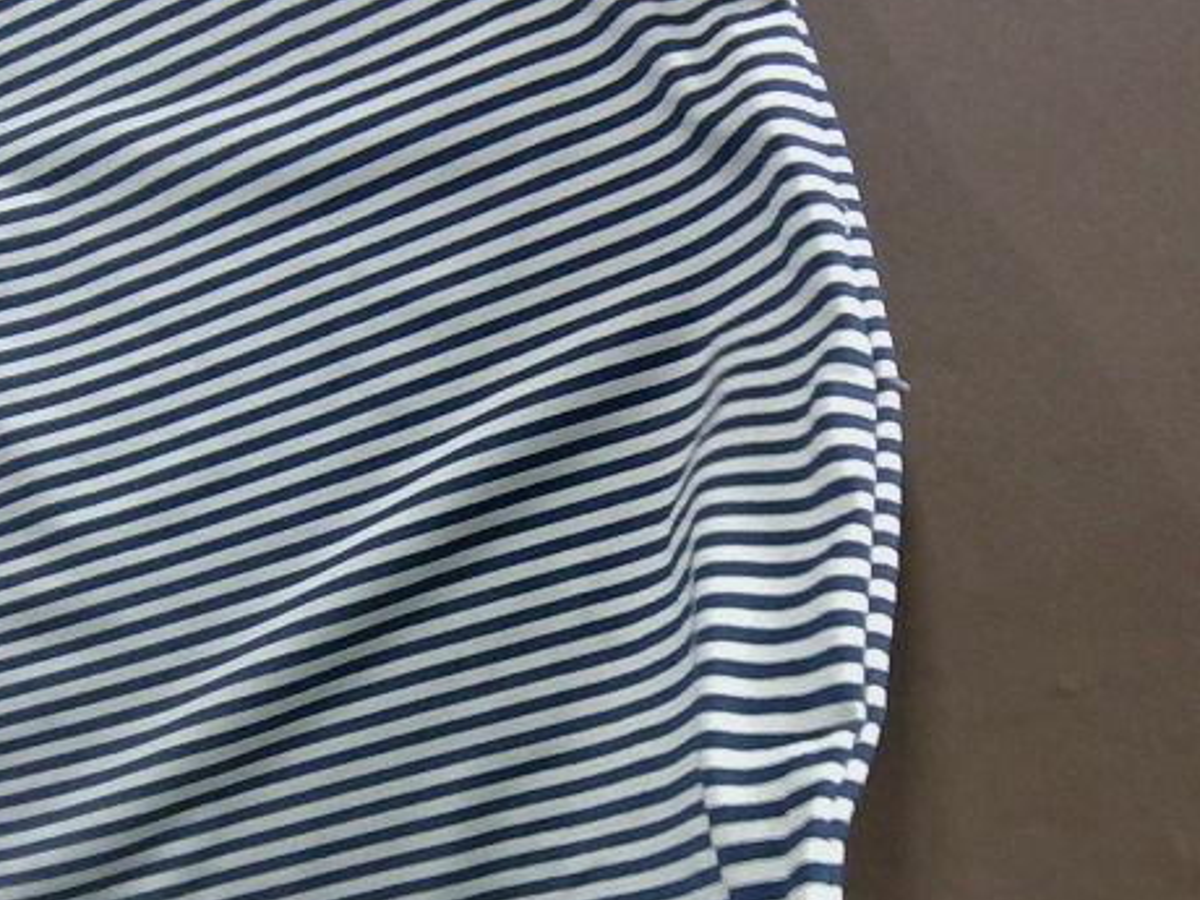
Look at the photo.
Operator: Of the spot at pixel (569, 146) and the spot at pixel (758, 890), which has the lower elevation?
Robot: the spot at pixel (569, 146)
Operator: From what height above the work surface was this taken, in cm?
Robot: around 24.3 cm
